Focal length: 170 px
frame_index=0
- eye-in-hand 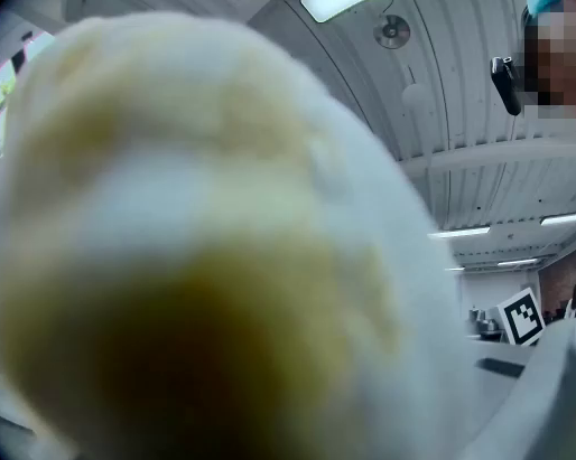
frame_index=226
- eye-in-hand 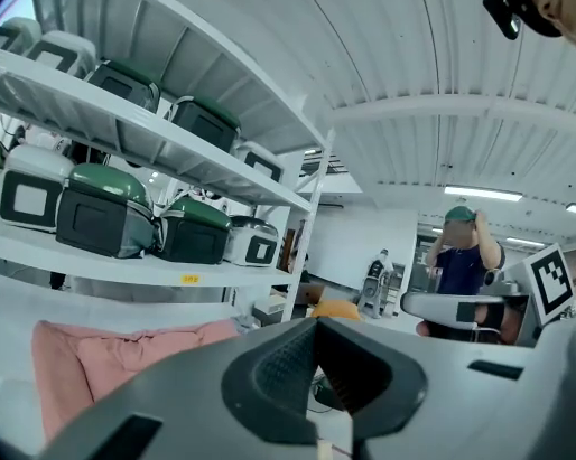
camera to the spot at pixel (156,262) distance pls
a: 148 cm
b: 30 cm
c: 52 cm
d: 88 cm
c
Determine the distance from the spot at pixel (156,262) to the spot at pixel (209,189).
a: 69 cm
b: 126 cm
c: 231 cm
a
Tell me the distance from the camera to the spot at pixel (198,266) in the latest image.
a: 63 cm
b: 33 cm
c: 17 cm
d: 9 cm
a
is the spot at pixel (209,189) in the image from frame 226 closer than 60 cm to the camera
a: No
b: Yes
a
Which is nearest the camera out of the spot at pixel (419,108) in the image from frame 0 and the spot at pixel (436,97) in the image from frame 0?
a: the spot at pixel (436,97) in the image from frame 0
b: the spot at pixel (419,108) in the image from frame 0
a
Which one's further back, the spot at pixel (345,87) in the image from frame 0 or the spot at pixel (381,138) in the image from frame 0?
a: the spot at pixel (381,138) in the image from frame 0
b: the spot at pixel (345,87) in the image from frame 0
a
